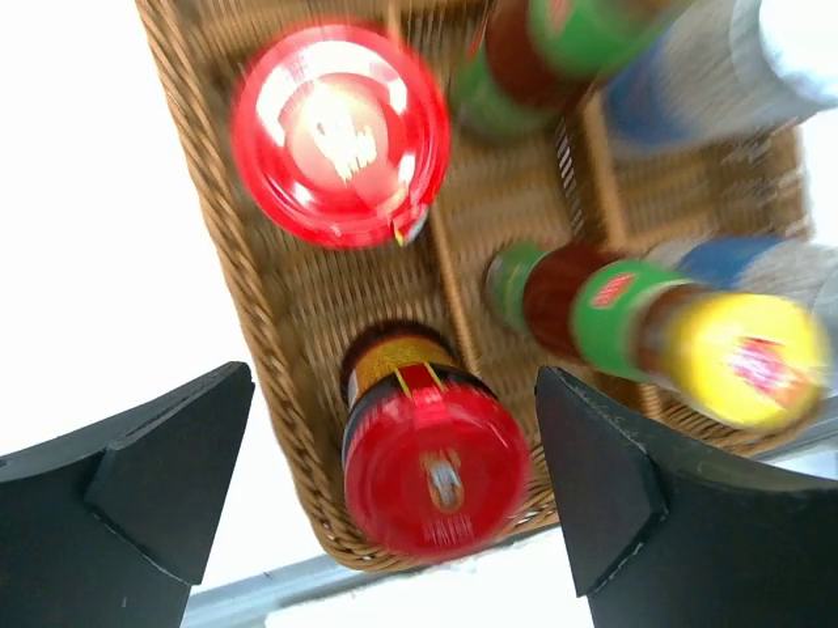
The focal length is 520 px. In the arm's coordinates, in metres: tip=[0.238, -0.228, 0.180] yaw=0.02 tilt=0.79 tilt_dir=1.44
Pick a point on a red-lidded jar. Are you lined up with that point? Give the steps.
Red-lidded jar: pixel (432, 472)
Where the gripper would land if lowered straight down: (362, 317)
Offset right in the picture: about 0.016 m
Offset up in the picture: about -0.038 m
Picture right, in the arm's axes = (cos(yaw), sin(yaw)) = (cos(0.02), sin(0.02)) = (1.000, 0.020)
Picture up, in the arm's axes = (-sin(yaw), cos(yaw)) = (-0.020, 1.000)
Move = offset right * picture right + offset up * picture up = 0.016 * (1.000, 0.020) + (-0.038) * (-0.020, 1.000) = (0.017, -0.038) m
Goal = tip + move = (0.238, -0.228) + (0.017, -0.038) = (0.255, -0.266) m
Distance to move = sqrt(0.017^2 + (-0.038)^2) = 0.042 m
Lined up (within 0.02 m)? 0.042 >= 0.02, so no
